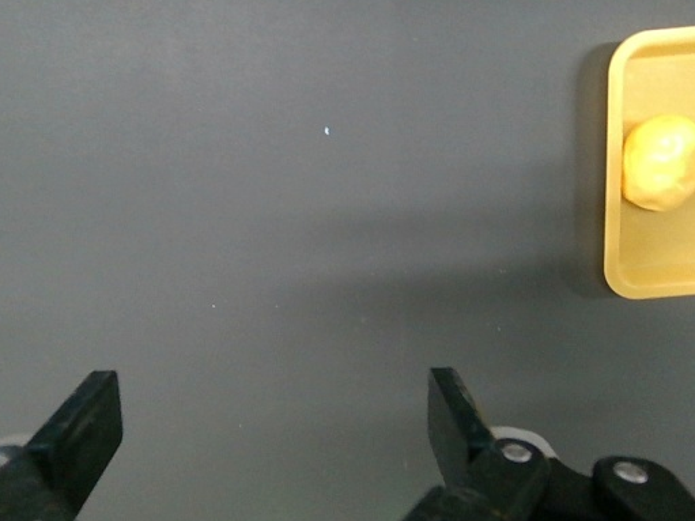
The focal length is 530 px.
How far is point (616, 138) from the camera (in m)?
0.501
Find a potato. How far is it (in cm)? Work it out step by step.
Position in the image: (661, 161)
Endpoints: (656, 211), (664, 115)
Span in the image = sqrt((664 - 656)**2 + (211 - 115)**2) = 96 px
Actual span ~ 9.2 cm
Distance from the camera = focal length * actual span / span in the image = 530 * 9.2 / 96 = 50.8 cm
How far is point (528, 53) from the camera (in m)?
0.514
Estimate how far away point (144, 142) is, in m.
0.528
